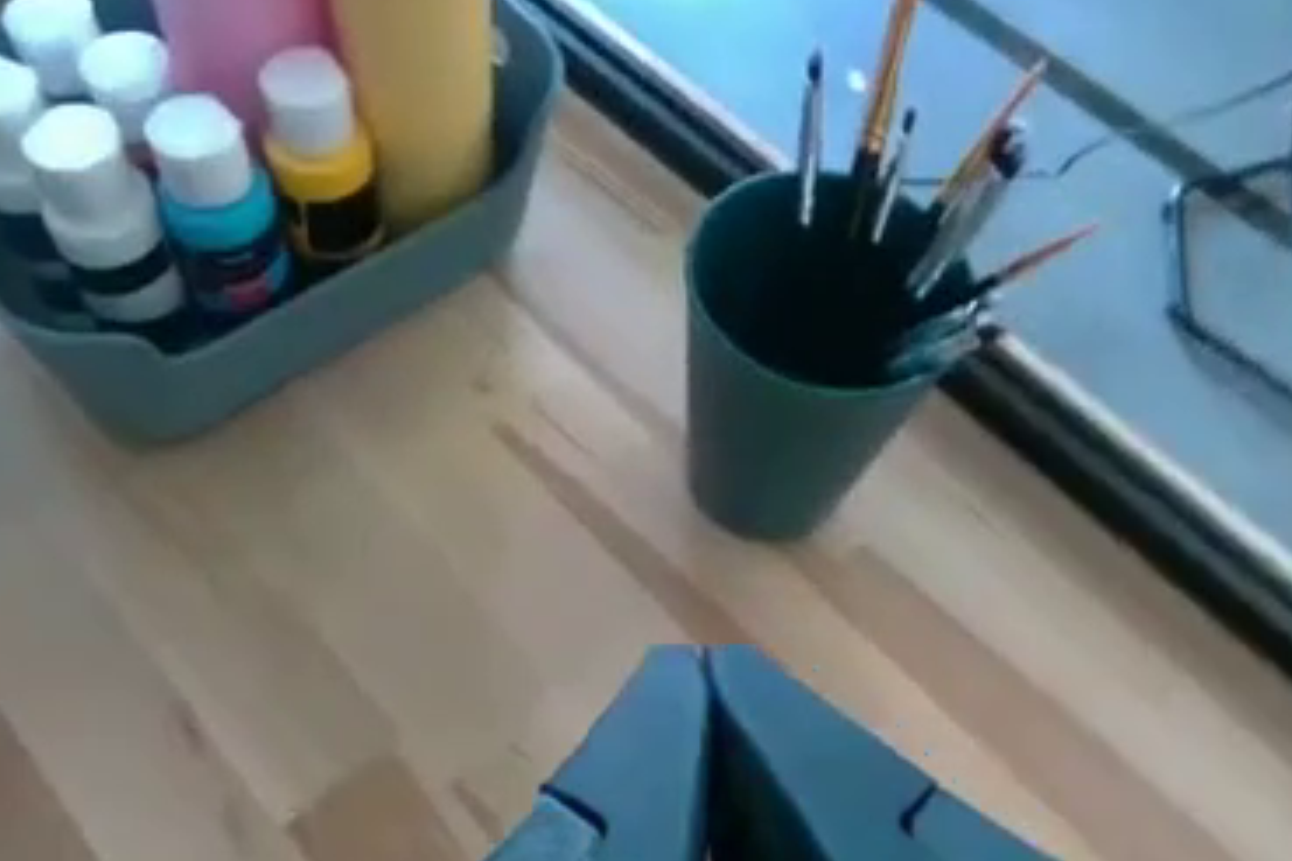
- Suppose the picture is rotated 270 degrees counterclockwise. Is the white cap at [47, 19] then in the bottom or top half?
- Top.
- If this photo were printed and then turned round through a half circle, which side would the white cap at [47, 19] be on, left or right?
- Right.
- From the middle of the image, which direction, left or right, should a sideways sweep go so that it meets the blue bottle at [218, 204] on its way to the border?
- Left.
